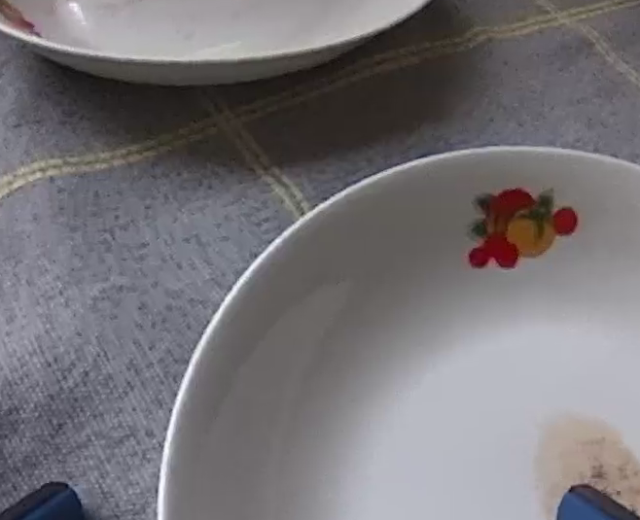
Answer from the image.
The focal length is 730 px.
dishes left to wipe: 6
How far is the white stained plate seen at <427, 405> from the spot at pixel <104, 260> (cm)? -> 9.0 centimetres.
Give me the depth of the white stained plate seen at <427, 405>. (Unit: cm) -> 16.4 centimetres.
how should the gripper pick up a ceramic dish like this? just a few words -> grip the rim gently
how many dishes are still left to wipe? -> there are 6 dishes left to wipe.
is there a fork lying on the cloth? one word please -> no
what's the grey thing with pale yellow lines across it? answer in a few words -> a woven tablecloth
